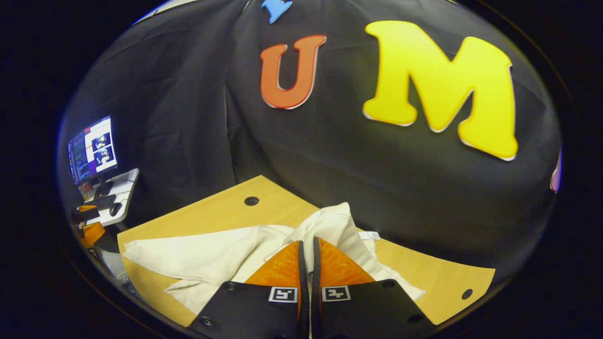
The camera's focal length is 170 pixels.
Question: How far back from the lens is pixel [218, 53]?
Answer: 633 mm

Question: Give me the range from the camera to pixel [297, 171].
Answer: 590 mm

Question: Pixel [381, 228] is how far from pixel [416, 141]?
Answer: 289 mm

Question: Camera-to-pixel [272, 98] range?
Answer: 569 mm

